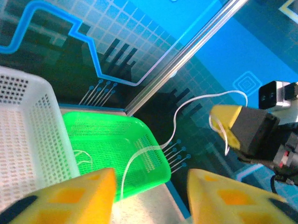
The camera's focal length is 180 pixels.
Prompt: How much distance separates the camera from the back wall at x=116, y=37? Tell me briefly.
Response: Along the camera's viewing axis, the back wall at x=116, y=37 is 544 mm out.

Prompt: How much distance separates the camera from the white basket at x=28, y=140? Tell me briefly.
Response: Along the camera's viewing axis, the white basket at x=28, y=140 is 461 mm out.

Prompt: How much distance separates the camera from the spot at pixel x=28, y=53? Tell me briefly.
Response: Along the camera's viewing axis, the spot at pixel x=28, y=53 is 444 mm out.

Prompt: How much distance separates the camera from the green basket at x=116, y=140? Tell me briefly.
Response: Along the camera's viewing axis, the green basket at x=116, y=140 is 696 mm out.

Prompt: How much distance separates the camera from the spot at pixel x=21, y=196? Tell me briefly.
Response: Along the camera's viewing axis, the spot at pixel x=21, y=196 is 377 mm out.

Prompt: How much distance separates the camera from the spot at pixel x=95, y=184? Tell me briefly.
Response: Along the camera's viewing axis, the spot at pixel x=95, y=184 is 73 mm out.

